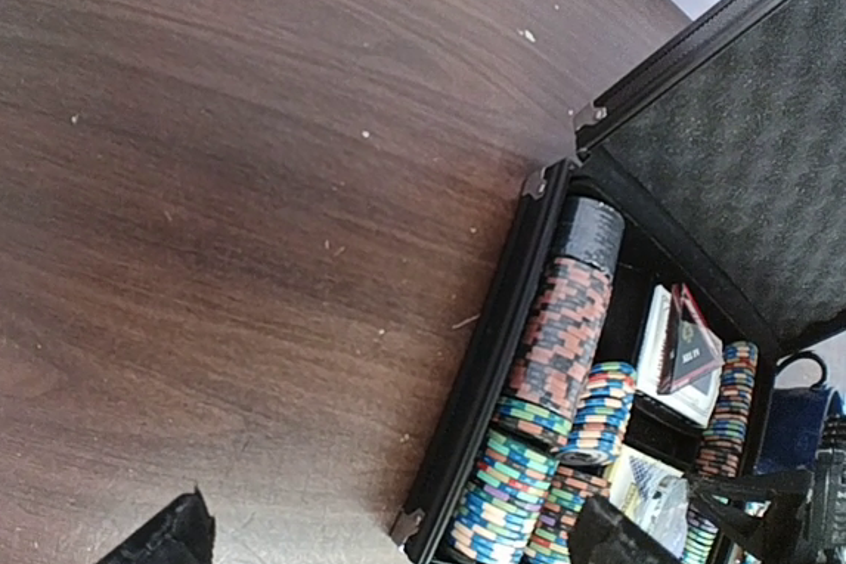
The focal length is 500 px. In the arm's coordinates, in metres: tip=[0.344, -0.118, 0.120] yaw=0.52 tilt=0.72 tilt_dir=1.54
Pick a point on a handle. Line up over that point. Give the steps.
Handle: pixel (814, 358)
Where the gripper would land: (276, 440)
Error right in the image ~ 0.404 m
Error up in the image ~ 0.020 m
Image right, in the arm's axes = (cos(yaw), sin(yaw)) = (cos(0.52), sin(0.52)) = (0.868, 0.497)
Image up, in the arm's axes = (-sin(yaw), cos(yaw)) = (-0.497, 0.868)
Move = error right * image right + error up * image up = 0.404 * (0.868, 0.497) + 0.020 * (-0.497, 0.868) = (0.341, 0.218) m
Goal = tip + move = (0.344, -0.118) + (0.341, 0.218) = (0.685, 0.100) m
Length of the move = sqrt(0.341**2 + 0.218**2) = 0.405 m
Lined up before moving (within 0.02 m)? 0.405 >= 0.02, so no
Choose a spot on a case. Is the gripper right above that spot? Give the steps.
Case: pixel (716, 145)
Where the gripper would land: (276, 440)
Error right in the image ~ 0.199 m
Error up in the image ~ 0.141 m
Image right, in the arm's axes = (cos(yaw), sin(yaw)) = (cos(0.52), sin(0.52)) = (0.868, 0.497)
Image up, in the arm's axes = (-sin(yaw), cos(yaw)) = (-0.497, 0.868)
Move = error right * image right + error up * image up = 0.199 * (0.868, 0.497) + 0.141 * (-0.497, 0.868) = (0.103, 0.221) m
Goal = tip + move = (0.344, -0.118) + (0.103, 0.221) = (0.447, 0.103) m
Length of the move = sqrt(0.103**2 + 0.221**2) = 0.244 m
Lined up (within 0.02 m)? 0.244 >= 0.02, so no
